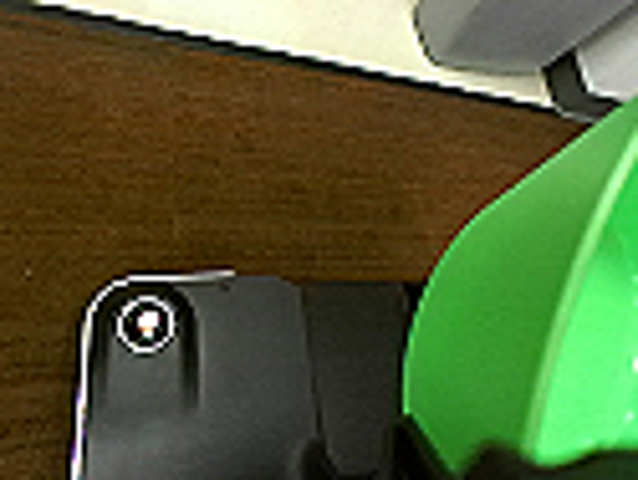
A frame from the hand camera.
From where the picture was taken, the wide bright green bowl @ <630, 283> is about 6.7 in away.
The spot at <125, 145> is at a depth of 32.4 in.
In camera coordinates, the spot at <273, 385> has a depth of 20.4 in.
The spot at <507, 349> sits 4.1 in from the camera.
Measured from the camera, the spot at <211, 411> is 19.2 in away.
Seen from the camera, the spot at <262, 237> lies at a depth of 33.9 in.
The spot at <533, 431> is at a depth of 3.7 in.
